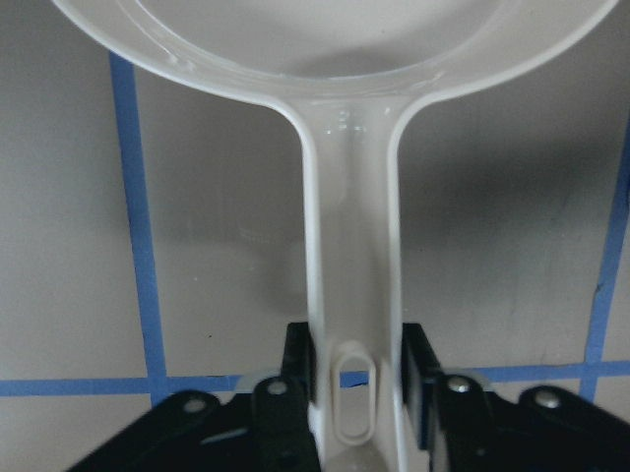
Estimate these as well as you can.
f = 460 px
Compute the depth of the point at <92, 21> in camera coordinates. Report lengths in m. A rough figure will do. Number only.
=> 0.15
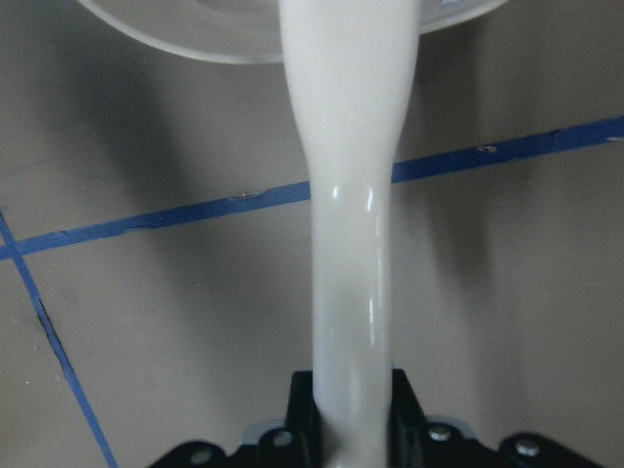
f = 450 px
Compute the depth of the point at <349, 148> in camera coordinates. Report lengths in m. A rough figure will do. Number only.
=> 0.13
